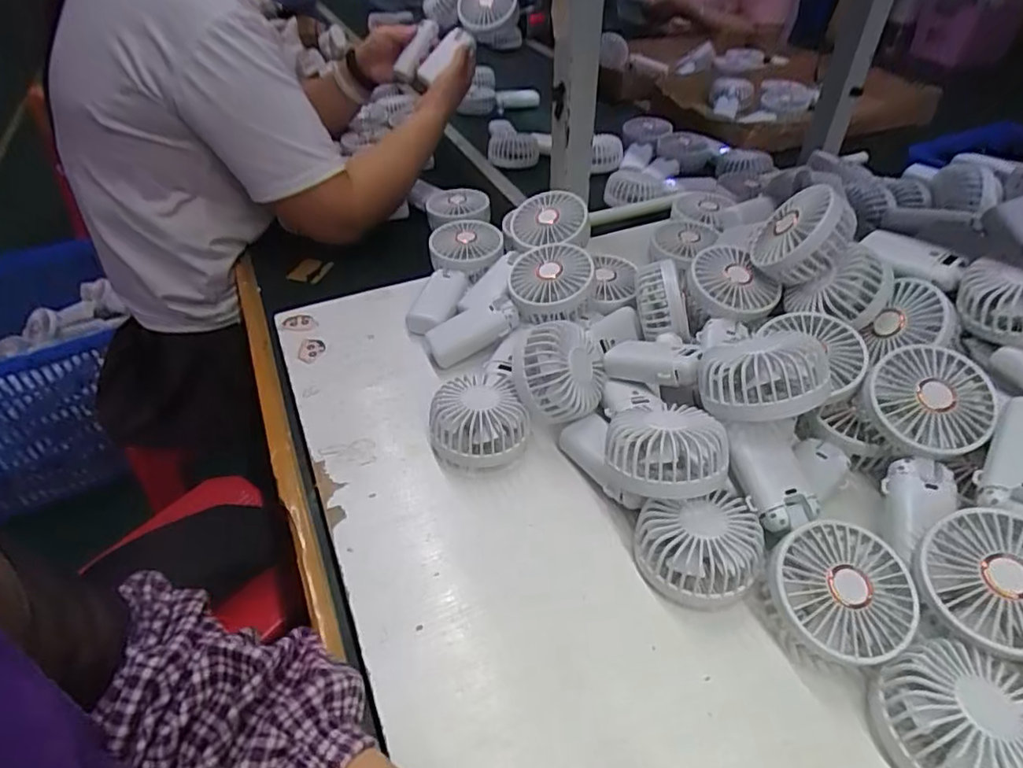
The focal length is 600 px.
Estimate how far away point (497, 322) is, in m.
0.585
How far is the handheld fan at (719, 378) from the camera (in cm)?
47.0
